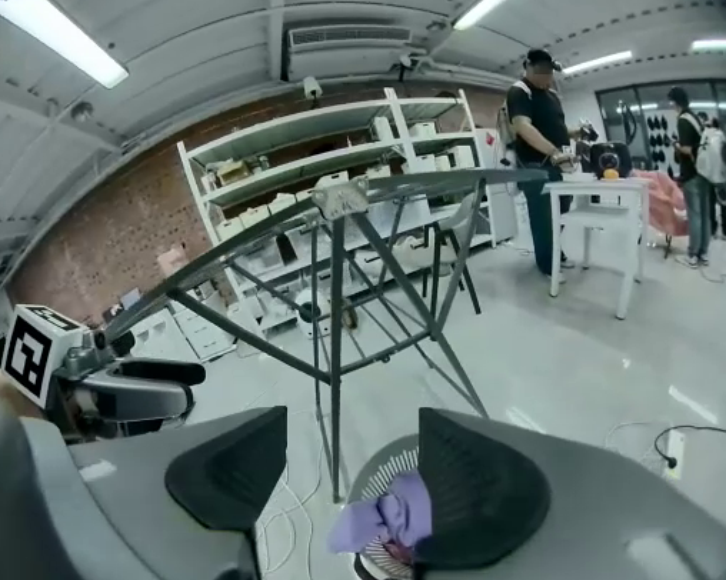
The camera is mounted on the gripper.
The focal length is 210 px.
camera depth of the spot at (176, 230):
6 feet
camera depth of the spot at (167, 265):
5 feet
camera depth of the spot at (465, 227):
4 feet
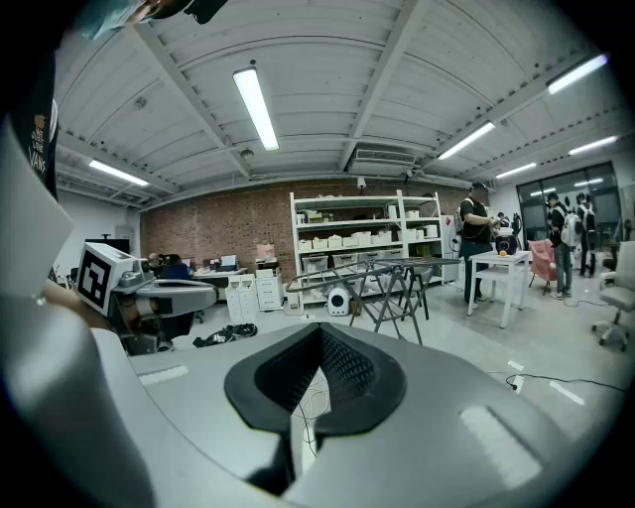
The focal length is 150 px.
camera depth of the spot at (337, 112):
5 feet
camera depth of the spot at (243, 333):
5 feet
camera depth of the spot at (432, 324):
5 feet
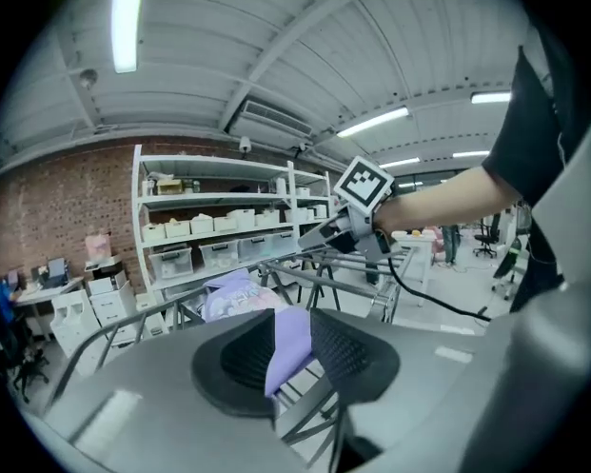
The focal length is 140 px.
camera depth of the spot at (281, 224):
7 feet
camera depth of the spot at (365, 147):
11 feet
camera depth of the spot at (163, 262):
3 feet
